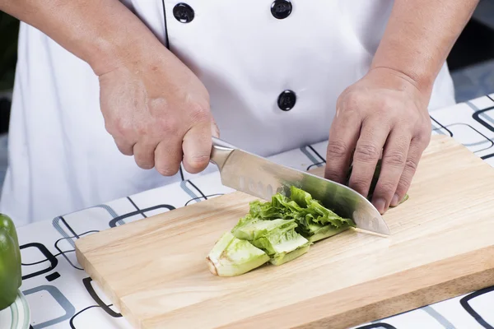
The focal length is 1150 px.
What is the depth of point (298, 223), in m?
1.120
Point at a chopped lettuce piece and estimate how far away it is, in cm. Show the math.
Position in the image: (275, 234)
Opposite edges: (207, 261), (331, 210)
Apparent size = sqrt((331 - 207)^2 + (261 - 210)^2) = 134 px
Actual size ≈ 12.8 cm
Depth = focal length * actual size / apparent size = 1150 * 12.8 / 134 = 109.9 cm
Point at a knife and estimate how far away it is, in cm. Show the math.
Position in the image: (286, 177)
Opposite edges: (212, 155), (388, 228)
Apparent size = sqrt((388 - 212)^2 + (228 - 155)^2) = 191 px
Actual size ≈ 18.8 cm
Depth = focal length * actual size / apparent size = 1150 * 18.8 / 191 = 113.2 cm
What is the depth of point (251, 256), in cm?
107.4
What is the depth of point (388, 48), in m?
1.234
